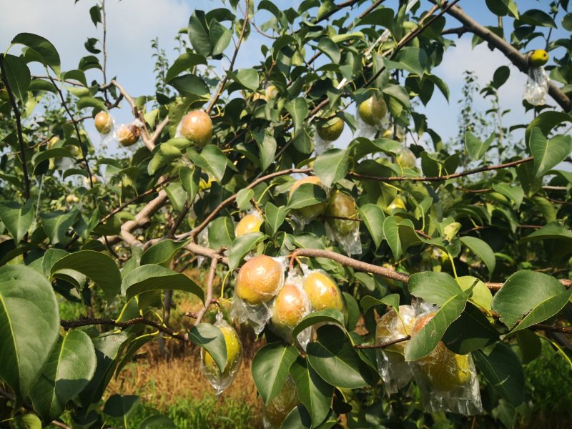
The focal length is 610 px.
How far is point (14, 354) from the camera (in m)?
0.571
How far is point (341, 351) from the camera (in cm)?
86.9
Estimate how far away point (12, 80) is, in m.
0.976
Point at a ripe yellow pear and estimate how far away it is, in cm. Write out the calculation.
Pixel: (442, 362)
Edges: (416, 320), (457, 386)
Span in the image = √((457 − 416)² + (386 − 320)²) = 78 px
Real span ≈ 10.5 cm
Depth = focal length × real span / span in the image = 610 × 10.5 / 78 = 82.1 cm
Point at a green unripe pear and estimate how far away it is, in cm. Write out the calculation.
Pixel: (342, 211)
Edges: (338, 190), (346, 234)
Span in the image = √((346 − 338)² + (234 − 190)²) = 45 px
Real span ≈ 8.5 cm
Depth = focal length × real span / span in the image = 610 × 8.5 / 45 = 115.2 cm
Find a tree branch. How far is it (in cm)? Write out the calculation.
Pixel: (121, 325)
Edges: (59, 321), (185, 335)
Span in the image = √((185 − 59)² + (335 − 321)²) = 127 px
Real span ≈ 16.1 cm
Depth = focal length × real span / span in the image = 610 × 16.1 / 127 = 77.3 cm
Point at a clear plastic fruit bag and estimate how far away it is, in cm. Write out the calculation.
Pixel: (445, 376)
Edges: (417, 314), (465, 415)
Span in the image = √((465 − 417)² + (415 − 314)²) = 112 px
Real span ≈ 15.4 cm
Depth = focal length × real span / span in the image = 610 × 15.4 / 112 = 83.9 cm
